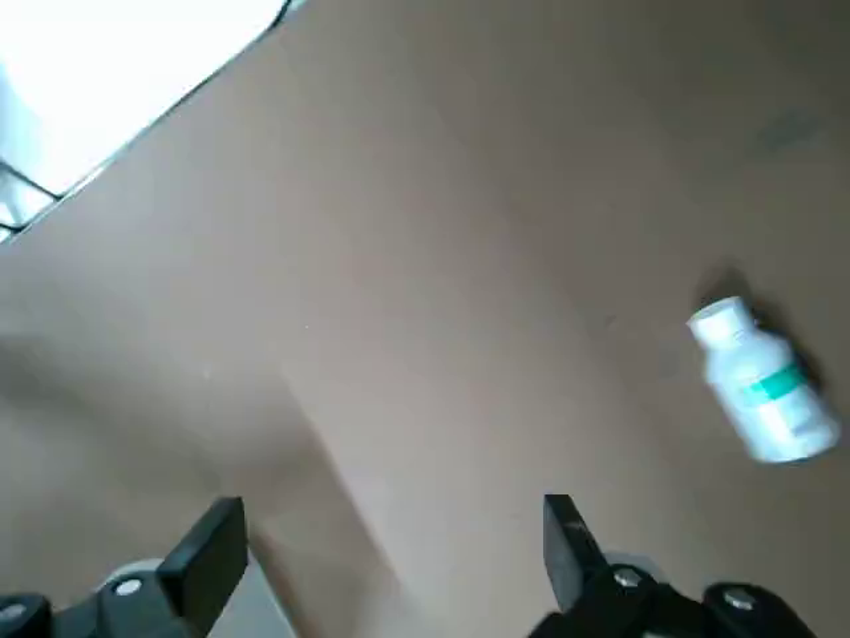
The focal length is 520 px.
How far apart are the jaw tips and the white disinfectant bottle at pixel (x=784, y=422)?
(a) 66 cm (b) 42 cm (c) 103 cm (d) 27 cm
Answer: d
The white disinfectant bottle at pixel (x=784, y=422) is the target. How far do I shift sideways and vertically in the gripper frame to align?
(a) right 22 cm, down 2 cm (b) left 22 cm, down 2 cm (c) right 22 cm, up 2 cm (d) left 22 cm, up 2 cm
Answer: a
